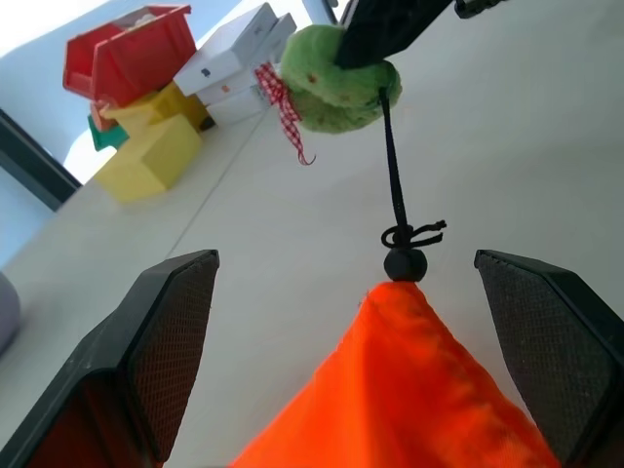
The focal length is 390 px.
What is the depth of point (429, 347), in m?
0.134
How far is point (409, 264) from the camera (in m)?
0.141
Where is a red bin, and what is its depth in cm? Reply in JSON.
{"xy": [118, 62], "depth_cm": 47.9}
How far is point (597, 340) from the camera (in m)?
0.060
